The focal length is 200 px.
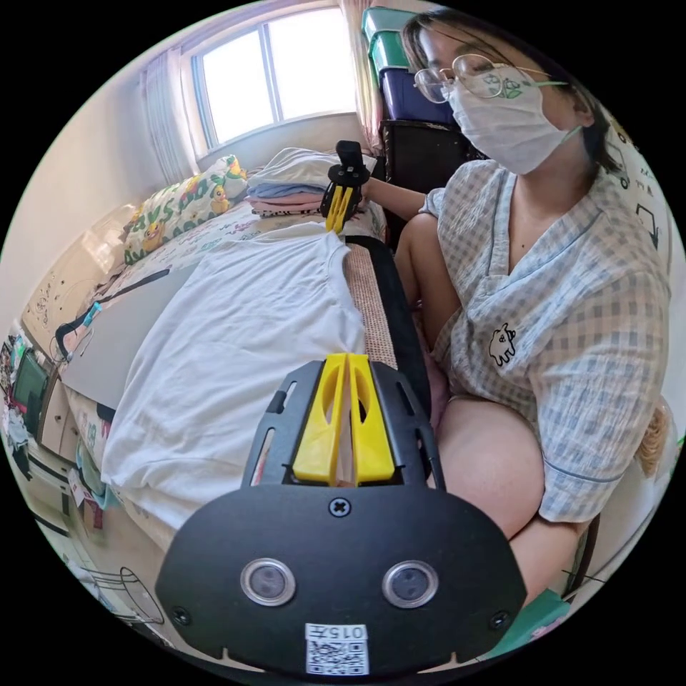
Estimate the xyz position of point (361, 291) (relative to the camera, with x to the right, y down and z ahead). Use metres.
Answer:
(0.028, -0.097, 0.331)

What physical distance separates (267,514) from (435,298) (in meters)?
0.604

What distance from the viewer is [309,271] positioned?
1.078 feet

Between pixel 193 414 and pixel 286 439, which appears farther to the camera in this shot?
pixel 193 414

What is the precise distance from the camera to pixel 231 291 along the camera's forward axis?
1.080ft

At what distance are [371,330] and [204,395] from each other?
0.778ft

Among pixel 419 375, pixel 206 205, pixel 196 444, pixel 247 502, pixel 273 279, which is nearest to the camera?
pixel 247 502

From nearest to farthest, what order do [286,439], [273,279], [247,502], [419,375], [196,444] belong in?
1. [247,502]
2. [286,439]
3. [196,444]
4. [419,375]
5. [273,279]

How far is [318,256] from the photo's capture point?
36.1 centimetres

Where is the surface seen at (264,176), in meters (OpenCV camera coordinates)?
(-0.302, -0.640, 0.541)

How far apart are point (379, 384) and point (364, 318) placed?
20.8 cm

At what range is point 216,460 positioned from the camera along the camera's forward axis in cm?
15.7

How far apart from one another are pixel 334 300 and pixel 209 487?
0.883 feet

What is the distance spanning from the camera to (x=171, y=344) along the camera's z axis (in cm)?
27.1

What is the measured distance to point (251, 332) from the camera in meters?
0.255

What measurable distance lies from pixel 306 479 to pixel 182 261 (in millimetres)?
945

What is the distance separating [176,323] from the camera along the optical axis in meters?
0.305

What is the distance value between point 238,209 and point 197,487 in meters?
1.480

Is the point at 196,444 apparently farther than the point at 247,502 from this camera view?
Yes

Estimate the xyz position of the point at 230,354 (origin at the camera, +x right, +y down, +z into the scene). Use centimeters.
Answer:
(-15.0, 0.6, 23.7)

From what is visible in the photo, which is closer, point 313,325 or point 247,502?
point 247,502

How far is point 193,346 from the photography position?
0.256 m

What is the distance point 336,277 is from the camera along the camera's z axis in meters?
0.305
